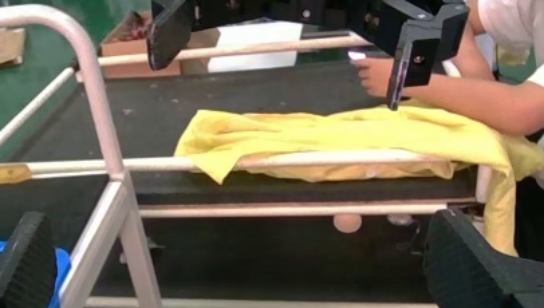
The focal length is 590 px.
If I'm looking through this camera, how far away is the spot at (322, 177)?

Around 3.7ft.

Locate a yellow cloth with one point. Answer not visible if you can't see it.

(346, 134)

